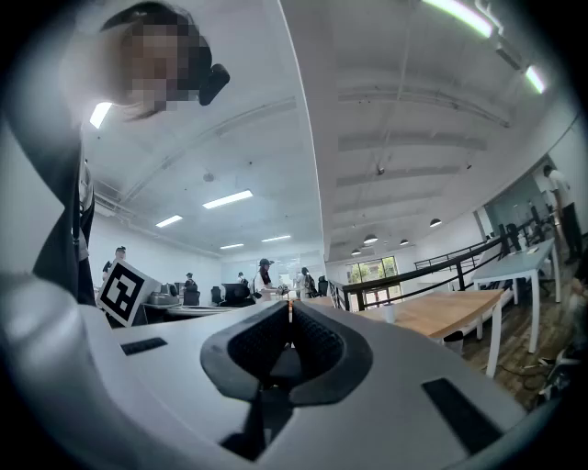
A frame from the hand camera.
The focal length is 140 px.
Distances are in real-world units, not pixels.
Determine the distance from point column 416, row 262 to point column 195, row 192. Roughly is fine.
10.4 meters
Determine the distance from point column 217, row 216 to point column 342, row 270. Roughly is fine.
6.7 meters
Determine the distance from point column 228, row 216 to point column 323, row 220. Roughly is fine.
3.8 meters
